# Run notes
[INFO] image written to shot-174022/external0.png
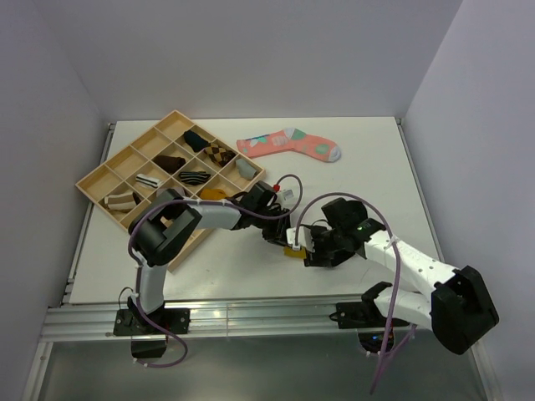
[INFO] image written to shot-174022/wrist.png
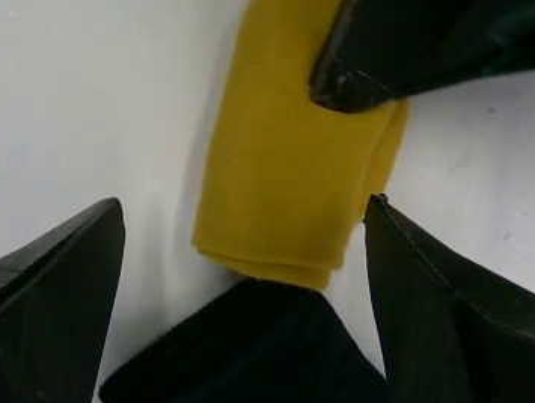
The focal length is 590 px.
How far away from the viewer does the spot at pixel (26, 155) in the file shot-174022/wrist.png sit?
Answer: 18.1 cm
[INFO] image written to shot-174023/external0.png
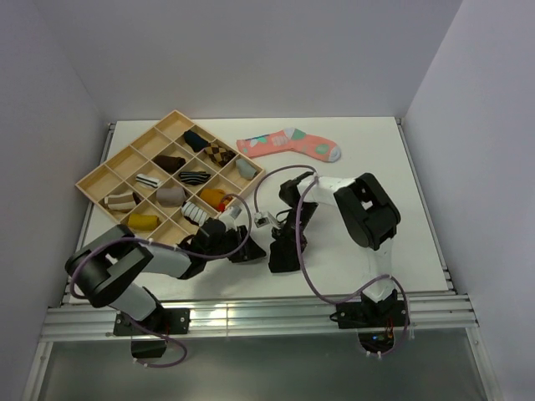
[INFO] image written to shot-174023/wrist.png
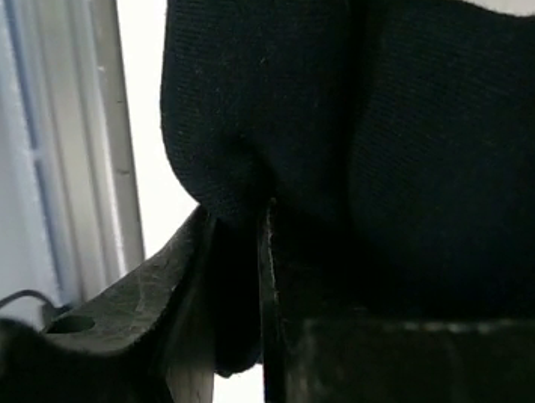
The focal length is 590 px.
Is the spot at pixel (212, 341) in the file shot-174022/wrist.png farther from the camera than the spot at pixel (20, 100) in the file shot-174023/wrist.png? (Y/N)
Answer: N
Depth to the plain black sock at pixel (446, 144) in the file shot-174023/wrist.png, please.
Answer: 11.4 cm
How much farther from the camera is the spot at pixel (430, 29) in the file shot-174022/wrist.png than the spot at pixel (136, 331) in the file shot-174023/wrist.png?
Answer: 5.9 cm
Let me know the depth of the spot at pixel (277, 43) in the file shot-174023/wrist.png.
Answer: 12.0 cm
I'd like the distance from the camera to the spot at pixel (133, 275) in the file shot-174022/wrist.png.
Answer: 19.7 cm
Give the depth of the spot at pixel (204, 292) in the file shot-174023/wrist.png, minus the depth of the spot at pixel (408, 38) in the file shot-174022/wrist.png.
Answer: -2.9 cm
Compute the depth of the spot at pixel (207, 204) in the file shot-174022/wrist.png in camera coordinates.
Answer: 17.0 cm
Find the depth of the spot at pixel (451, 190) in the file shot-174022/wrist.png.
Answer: 20.8 cm
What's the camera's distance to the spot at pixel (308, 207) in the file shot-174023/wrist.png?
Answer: 13.4 cm
